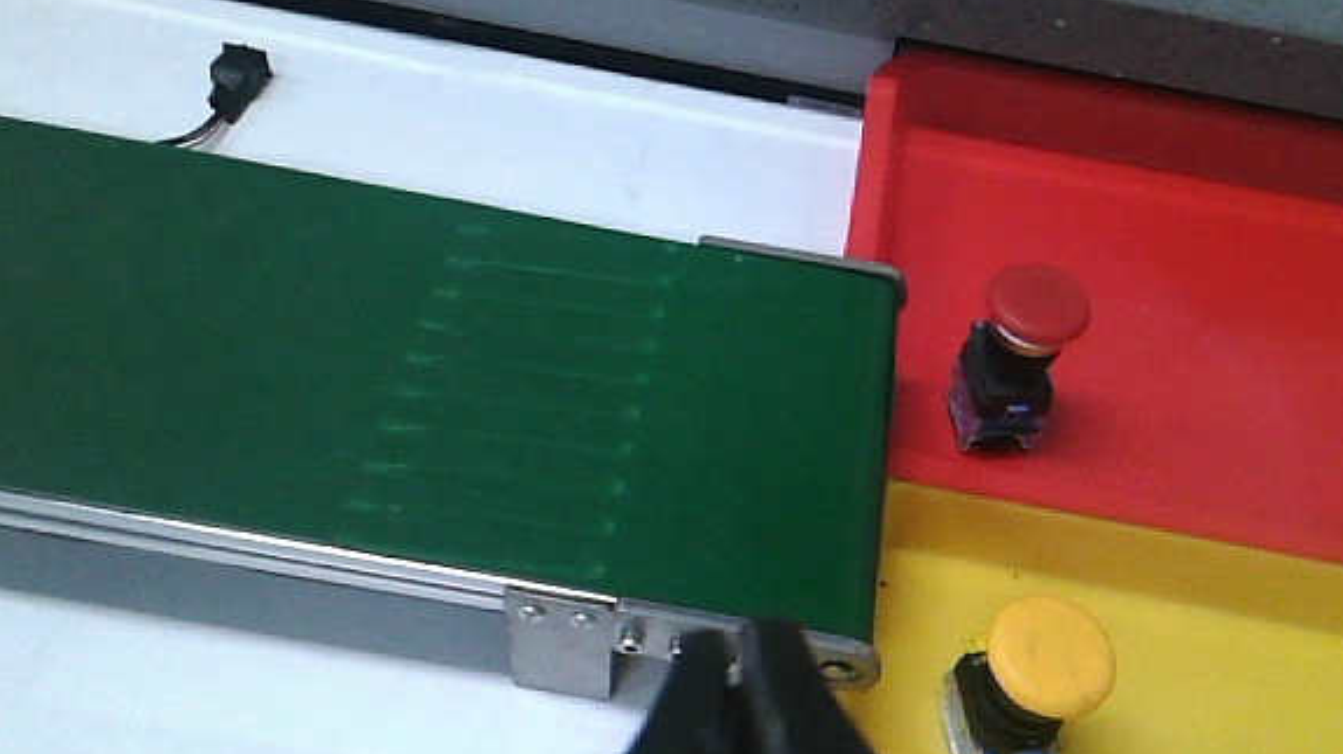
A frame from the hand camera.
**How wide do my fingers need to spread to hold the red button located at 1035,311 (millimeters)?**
37mm

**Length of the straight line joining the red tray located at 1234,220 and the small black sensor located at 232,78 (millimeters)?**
About 482mm apart.

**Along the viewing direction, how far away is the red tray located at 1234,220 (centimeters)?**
It's about 56.3cm away.

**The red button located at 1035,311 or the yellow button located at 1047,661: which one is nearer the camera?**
It looks like the yellow button is nearer.

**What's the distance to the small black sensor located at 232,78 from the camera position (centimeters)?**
The small black sensor located at 232,78 sits about 54.1cm away.

